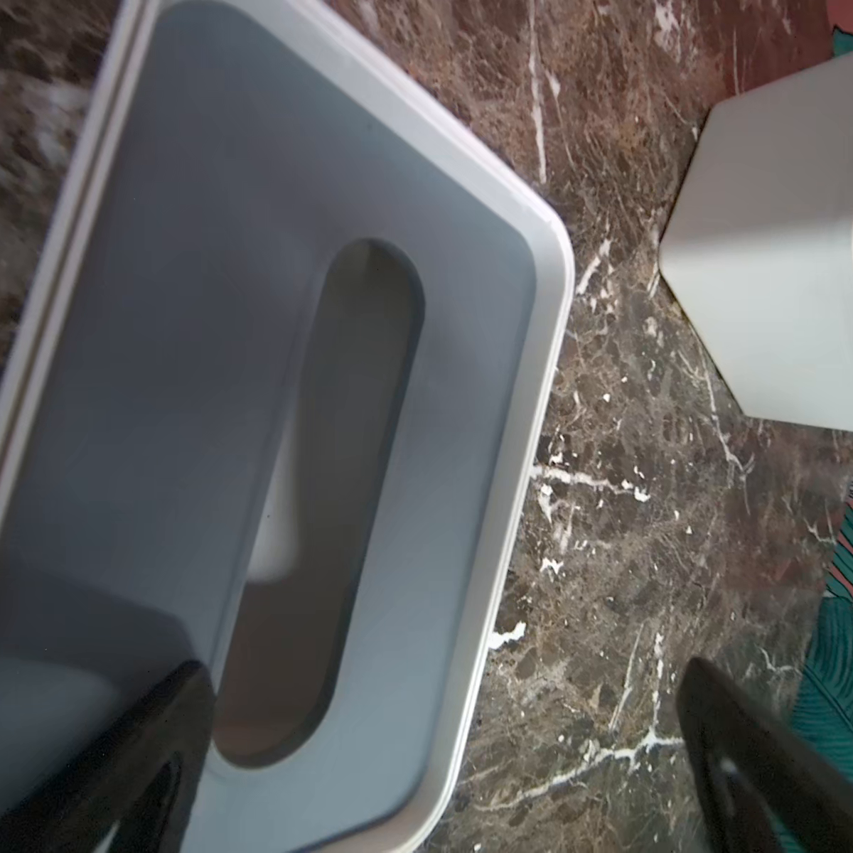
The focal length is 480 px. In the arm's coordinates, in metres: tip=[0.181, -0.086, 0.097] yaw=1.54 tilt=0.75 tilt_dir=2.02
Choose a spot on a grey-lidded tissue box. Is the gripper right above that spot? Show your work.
Grey-lidded tissue box: at (212, 295)
Where the gripper would land: (363, 618)
Gap right in the image ≈ -0.028 m
Gap up in the image ≈ 0.072 m
Image right, in the arm's axes = (cos(yaw), sin(yaw)) = (cos(1.54), sin(1.54)) = (0.031, 1.000)
Image up, in the arm's axes = (-sin(yaw), cos(yaw)) = (-1.000, 0.031)
Move = gap right × image right + gap up × image up = -0.028 × (0.031, 1.000) + 0.072 × (-1.000, 0.031) = (-0.073, -0.026) m
Goal = tip + move = (0.181, -0.086) + (-0.073, -0.026) = (0.108, -0.112) m
Distance to move = √((-0.073)² + (-0.026)²) = 0.077 m
Lined up (within 0.02 m)? 0.077 ≥ 0.02, so no
